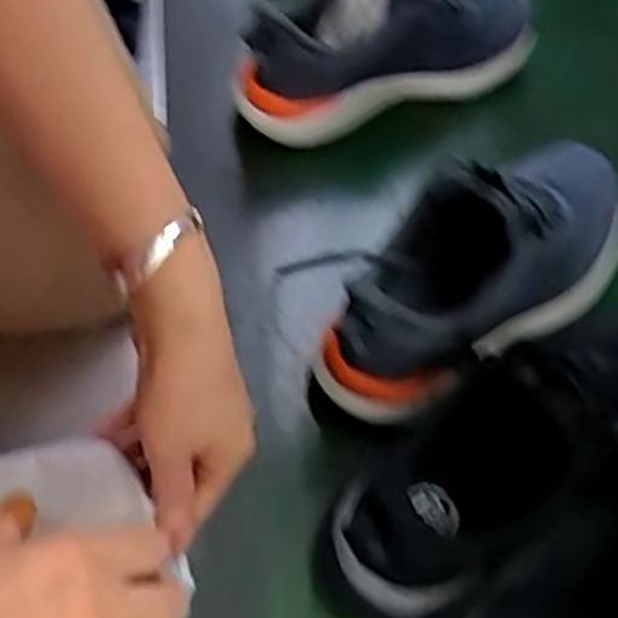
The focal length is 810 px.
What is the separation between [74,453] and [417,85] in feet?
1.675

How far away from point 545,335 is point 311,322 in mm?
174

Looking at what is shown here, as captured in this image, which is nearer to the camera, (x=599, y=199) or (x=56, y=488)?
(x=56, y=488)

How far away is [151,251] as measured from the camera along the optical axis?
14.08 inches

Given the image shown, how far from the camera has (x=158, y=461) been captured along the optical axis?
380 millimetres

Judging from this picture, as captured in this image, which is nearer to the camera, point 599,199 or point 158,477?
point 158,477

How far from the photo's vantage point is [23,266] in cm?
51.6

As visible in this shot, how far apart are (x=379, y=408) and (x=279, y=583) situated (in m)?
0.134

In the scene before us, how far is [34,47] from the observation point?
0.329 m

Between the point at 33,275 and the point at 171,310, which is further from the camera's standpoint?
the point at 33,275

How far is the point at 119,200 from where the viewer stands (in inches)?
13.84

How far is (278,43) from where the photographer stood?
0.671 meters

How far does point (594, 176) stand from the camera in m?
0.652

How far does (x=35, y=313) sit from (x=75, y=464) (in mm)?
155

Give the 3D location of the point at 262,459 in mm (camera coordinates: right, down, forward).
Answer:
(-33, 108, 583)

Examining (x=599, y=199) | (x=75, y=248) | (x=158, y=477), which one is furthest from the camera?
(x=599, y=199)

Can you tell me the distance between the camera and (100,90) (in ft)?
1.094

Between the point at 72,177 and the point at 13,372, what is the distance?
0.850 feet

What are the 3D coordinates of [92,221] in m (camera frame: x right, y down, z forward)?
(-0.098, -0.039, 0.362)

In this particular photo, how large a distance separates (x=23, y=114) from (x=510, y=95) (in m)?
0.523

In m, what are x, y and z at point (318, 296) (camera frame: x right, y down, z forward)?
(0.007, -0.009, 0.615)

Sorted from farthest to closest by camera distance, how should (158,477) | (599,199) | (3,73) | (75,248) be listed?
(599,199), (75,248), (158,477), (3,73)

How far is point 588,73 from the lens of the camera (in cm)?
116.2
